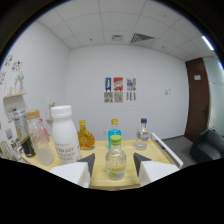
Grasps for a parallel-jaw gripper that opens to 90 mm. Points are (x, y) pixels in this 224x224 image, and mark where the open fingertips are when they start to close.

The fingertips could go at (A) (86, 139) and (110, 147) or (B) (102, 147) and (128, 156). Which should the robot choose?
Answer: B

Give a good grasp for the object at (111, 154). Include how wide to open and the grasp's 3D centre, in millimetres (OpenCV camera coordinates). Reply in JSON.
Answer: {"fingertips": [[98, 148], [131, 157]], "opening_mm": 62, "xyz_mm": [3, 69, 137]}

